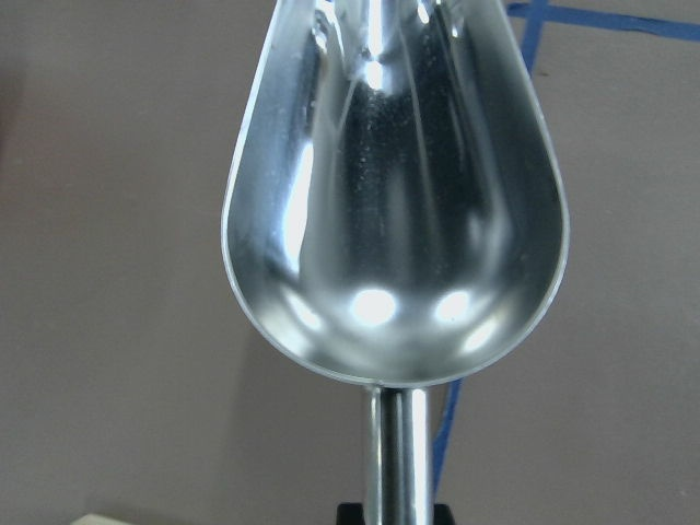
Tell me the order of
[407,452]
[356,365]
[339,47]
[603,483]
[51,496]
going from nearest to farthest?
[407,452], [356,365], [339,47], [603,483], [51,496]

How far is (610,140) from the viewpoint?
28.1 cm

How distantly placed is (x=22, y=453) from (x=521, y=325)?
328 millimetres

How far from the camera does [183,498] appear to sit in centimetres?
29.6

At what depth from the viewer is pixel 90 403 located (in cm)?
31.3

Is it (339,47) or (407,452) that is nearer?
(407,452)

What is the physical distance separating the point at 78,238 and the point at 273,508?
0.209 meters

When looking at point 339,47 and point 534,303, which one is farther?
point 339,47

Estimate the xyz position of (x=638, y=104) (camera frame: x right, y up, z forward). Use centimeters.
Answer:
(16.0, 8.7, 28.1)

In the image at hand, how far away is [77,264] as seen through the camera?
1.074 feet

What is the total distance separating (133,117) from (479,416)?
0.284 m

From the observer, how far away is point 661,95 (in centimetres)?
27.9

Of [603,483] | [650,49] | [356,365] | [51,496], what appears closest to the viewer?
[356,365]

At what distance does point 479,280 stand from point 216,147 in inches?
8.93

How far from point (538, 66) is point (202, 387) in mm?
273

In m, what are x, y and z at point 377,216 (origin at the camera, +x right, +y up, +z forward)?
(0.008, 0.014, 0.159)

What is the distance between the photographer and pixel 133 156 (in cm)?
33.0

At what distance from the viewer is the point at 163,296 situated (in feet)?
1.031

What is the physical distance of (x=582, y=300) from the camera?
0.894ft

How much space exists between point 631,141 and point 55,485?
395mm

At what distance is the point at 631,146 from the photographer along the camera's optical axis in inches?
10.96

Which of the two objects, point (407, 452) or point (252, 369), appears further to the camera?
point (252, 369)

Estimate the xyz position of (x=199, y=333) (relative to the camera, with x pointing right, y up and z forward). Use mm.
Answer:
(-92, -44, 307)
